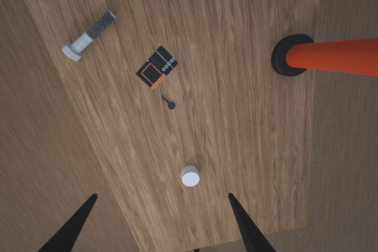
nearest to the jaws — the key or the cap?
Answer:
key
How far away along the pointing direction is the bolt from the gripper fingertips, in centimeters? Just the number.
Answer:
24.2
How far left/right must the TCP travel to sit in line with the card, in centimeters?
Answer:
left: 3.1
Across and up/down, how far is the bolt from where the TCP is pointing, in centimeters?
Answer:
left: 16.0 and up: 14.7
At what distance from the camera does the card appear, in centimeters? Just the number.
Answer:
36.1
